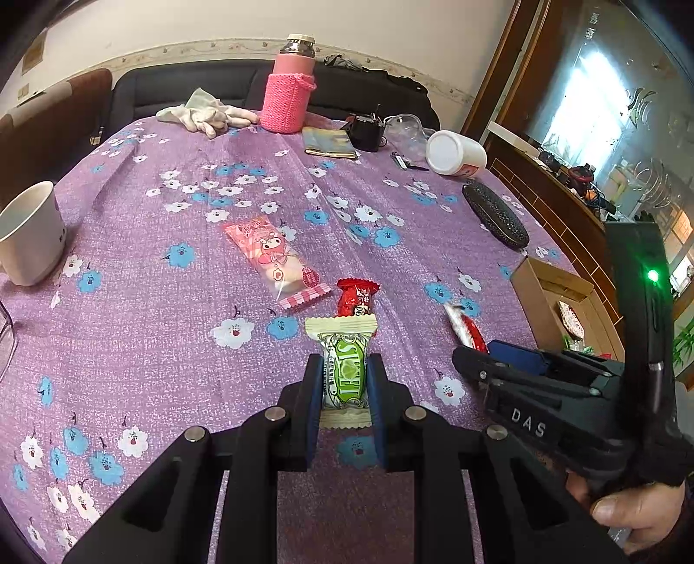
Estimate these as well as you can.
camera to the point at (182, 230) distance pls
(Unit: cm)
About 19.7cm from the camera.
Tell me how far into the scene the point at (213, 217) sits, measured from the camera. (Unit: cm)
The depth is 21.4cm.
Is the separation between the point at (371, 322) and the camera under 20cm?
yes
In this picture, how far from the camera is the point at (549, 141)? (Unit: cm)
Approximately 91.3cm.
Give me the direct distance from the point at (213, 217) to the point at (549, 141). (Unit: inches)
I'd say 61.3in.
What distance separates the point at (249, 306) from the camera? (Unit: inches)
About 6.8in.
